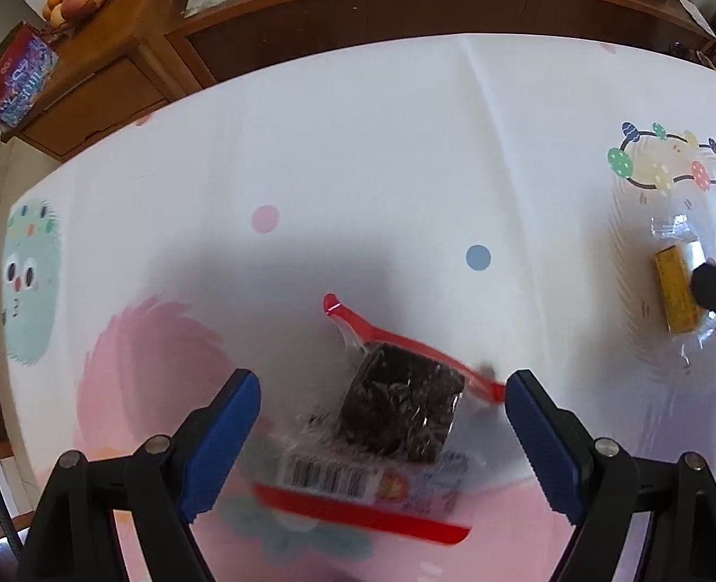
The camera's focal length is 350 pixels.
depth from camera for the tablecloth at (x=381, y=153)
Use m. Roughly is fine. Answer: 0.14
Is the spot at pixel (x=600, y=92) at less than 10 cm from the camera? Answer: No.
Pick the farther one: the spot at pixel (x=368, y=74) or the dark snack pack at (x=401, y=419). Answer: spot at pixel (x=368, y=74)
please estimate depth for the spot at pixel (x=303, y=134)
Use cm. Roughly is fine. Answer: 14
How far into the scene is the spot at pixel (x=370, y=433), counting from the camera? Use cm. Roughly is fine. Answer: 11
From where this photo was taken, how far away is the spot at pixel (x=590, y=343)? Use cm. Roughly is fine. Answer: 12
